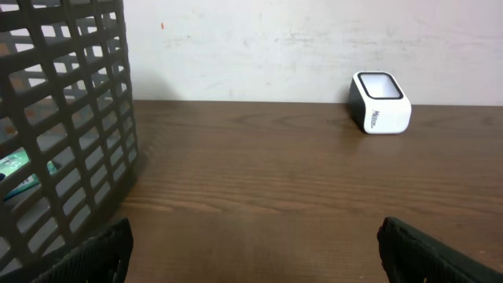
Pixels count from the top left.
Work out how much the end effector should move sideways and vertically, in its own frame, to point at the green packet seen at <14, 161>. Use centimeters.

28 cm left, then 8 cm down

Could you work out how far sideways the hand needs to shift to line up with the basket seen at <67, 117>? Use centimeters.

15 cm left

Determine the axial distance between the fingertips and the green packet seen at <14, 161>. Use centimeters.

18 cm

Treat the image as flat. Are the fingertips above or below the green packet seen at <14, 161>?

below

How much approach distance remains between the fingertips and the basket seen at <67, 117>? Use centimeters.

12 cm

